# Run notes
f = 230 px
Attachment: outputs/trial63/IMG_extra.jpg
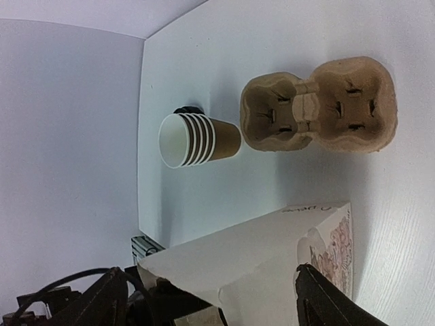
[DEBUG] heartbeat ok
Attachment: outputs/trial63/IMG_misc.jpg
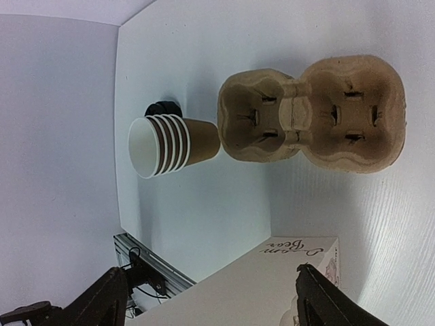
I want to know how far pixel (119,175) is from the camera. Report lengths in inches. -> 29.1
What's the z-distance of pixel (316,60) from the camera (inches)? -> 10.6
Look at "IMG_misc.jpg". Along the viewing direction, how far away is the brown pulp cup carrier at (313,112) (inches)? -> 8.1
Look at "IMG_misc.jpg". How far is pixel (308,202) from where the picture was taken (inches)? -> 12.0
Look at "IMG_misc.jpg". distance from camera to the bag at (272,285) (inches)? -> 6.9
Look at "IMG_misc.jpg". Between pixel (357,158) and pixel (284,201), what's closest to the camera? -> pixel (357,158)
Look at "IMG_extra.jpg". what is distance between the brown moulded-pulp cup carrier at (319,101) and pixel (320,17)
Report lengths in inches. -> 7.3
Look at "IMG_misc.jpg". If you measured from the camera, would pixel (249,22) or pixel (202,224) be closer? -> pixel (249,22)
